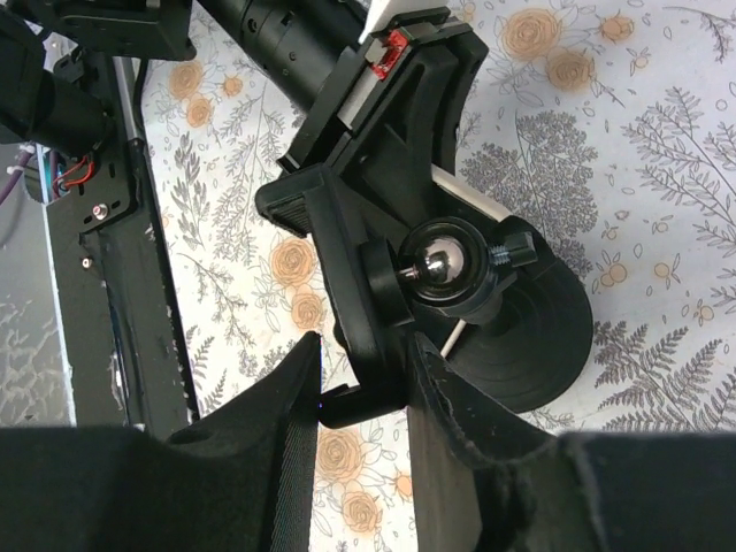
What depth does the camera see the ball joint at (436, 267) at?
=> 15.4cm
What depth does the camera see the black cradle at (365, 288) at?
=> 13.7cm
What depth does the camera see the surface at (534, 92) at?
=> 34.3cm
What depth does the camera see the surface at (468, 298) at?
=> 15.6cm
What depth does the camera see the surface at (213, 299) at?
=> 41.0cm
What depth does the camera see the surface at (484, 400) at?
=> 9.2cm
